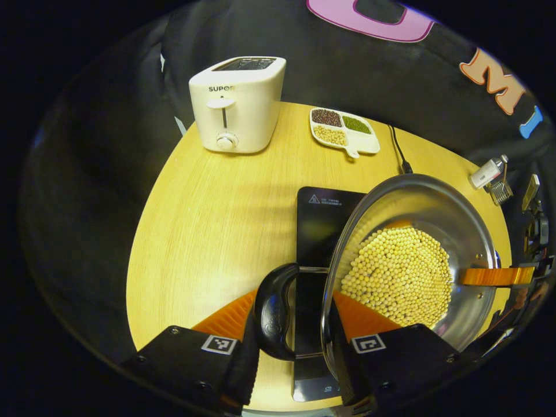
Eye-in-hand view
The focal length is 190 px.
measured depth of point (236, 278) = 20.4 centimeters
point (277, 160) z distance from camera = 30.0 centimeters
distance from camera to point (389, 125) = 40.5 centimeters
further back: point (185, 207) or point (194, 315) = point (185, 207)
